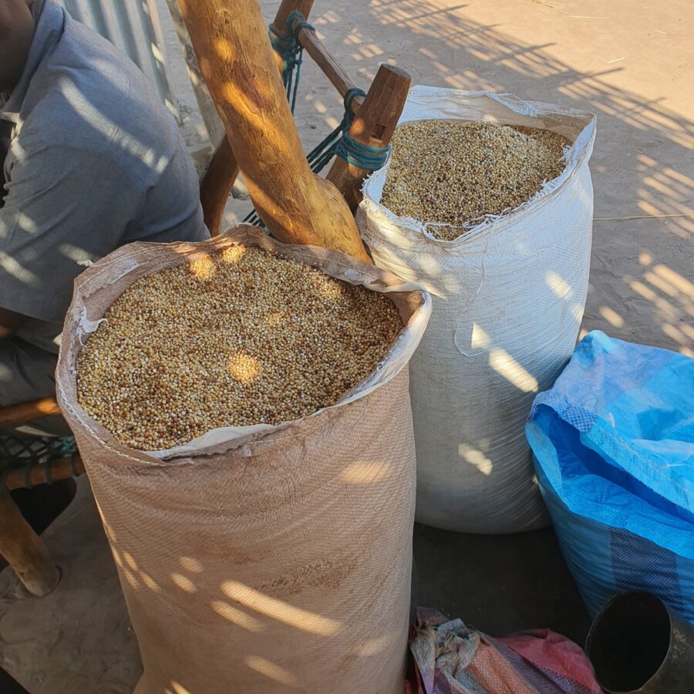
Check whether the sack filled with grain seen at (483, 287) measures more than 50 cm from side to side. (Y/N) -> N
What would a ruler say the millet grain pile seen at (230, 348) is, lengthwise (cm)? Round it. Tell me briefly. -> Around 48 cm, longest side.
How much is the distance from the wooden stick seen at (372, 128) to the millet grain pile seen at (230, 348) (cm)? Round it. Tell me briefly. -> approx 43 cm
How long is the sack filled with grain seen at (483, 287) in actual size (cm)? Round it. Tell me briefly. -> I'd guess 78 cm.
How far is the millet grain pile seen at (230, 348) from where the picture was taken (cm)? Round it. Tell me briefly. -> 152 cm or so.
